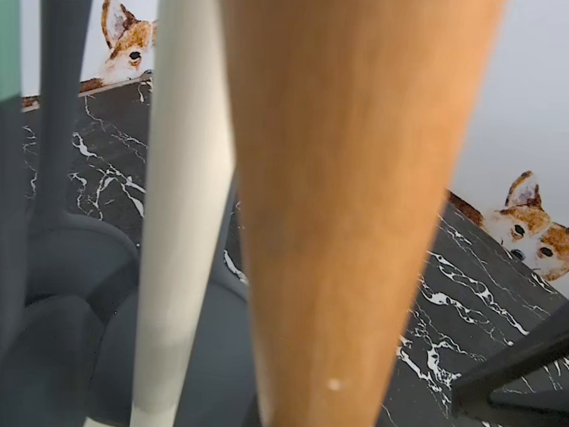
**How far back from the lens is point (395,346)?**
About 5.9 centimeters

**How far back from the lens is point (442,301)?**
About 51.0 centimeters

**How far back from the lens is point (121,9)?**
About 51.2 centimeters

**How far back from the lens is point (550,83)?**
About 52.6 centimeters

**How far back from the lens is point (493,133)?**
About 59.9 centimeters

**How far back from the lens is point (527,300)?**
About 56.0 centimeters

